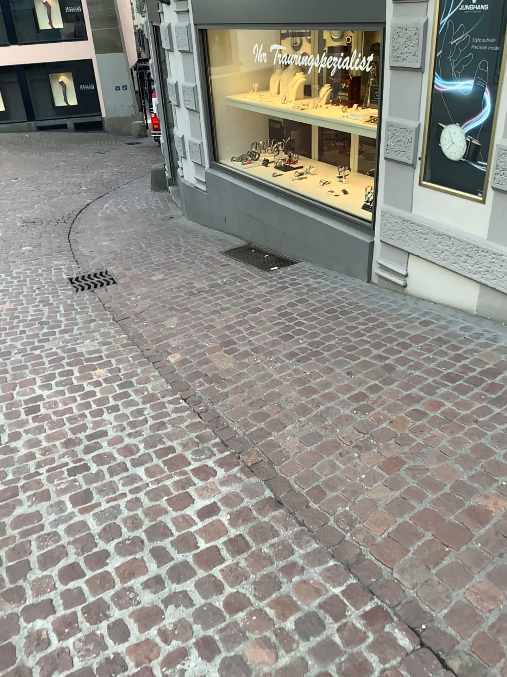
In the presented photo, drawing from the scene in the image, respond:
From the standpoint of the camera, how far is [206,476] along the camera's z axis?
2424 mm

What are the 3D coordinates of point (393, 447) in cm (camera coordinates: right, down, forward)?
(61, 50, 243)

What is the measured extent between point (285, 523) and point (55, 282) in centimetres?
358

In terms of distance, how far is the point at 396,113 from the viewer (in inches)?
137

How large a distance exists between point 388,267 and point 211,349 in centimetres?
140

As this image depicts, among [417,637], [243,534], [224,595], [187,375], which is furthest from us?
[187,375]

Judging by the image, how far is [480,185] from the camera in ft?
10.2

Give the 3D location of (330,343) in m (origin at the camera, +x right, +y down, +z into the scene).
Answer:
(0.46, 0.08, 3.37)

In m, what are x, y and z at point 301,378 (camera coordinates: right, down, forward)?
(0.26, 0.26, 3.07)

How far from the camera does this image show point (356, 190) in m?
4.80

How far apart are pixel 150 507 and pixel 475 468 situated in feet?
4.23

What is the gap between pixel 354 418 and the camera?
2.67 meters

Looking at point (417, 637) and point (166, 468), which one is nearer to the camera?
point (417, 637)

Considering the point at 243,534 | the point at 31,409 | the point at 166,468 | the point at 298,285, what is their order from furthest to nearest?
the point at 298,285, the point at 31,409, the point at 166,468, the point at 243,534

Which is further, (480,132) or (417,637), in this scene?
(480,132)

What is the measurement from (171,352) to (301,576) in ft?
6.37

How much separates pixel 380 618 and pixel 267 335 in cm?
208

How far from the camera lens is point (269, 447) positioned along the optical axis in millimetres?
2578

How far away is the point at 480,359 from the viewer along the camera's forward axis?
2922 millimetres

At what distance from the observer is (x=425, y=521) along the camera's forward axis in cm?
204

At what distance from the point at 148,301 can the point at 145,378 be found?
1.26 meters

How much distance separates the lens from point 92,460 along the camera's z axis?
101 inches

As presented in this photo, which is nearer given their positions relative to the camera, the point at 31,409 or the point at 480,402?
the point at 480,402
